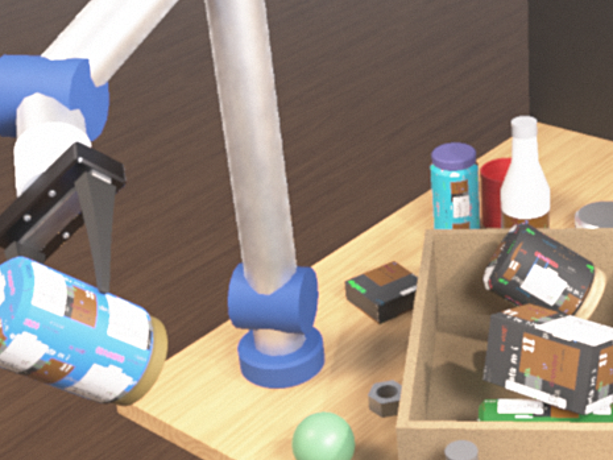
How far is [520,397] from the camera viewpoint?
139.5 centimetres

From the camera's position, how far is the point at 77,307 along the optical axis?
0.942 metres

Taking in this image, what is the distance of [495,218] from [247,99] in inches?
21.19

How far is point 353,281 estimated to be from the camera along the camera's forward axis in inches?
62.82

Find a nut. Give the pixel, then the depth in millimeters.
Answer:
[385, 398], 1390 millimeters

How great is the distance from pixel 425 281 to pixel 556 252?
15.1 cm

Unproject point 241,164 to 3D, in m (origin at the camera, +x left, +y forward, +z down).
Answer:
(0.069, 1.340, -0.070)

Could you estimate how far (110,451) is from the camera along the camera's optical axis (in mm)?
2668

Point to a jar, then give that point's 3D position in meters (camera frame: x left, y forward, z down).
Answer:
(543,274), at (-0.262, 1.371, 0.050)

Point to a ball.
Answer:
(323, 443)

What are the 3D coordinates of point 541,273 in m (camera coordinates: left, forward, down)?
(-0.259, 1.371, 0.048)

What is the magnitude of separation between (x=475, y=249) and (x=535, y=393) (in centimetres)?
29.7

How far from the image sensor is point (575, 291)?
1.374 meters

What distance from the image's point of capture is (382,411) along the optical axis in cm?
138.9

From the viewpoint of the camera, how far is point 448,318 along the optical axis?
5.078ft

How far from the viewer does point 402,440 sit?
3.911ft
